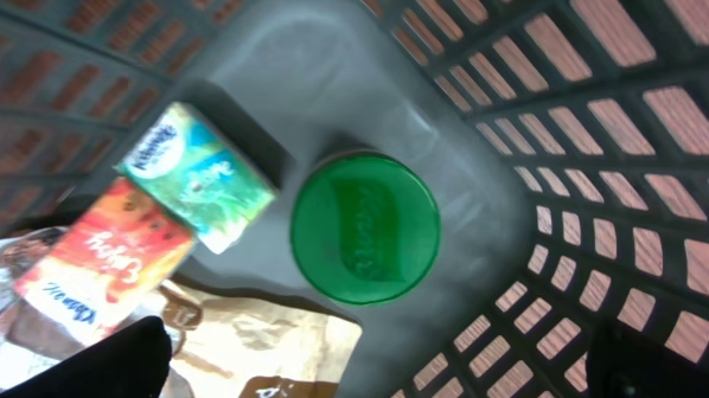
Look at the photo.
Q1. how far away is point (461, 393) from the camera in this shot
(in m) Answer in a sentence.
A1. The distance between the lens and point (461, 393) is 0.213 metres.

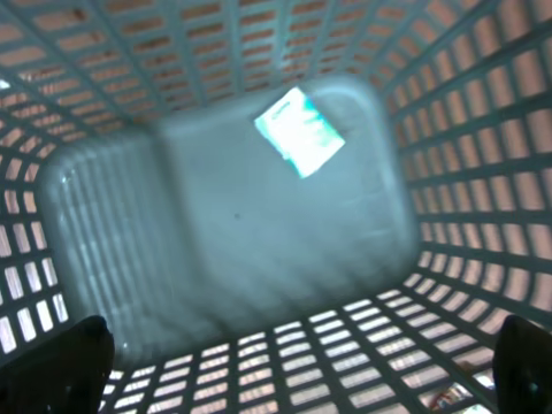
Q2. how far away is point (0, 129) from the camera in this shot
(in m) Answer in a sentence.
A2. The distance between the lens and point (0, 129) is 0.285 metres.

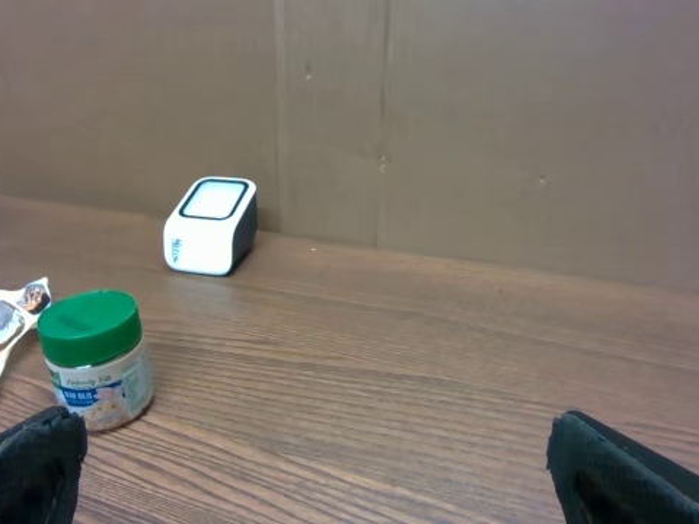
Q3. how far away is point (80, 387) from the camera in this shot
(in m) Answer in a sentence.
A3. The distance between the lens and point (80, 387) is 0.310 metres.

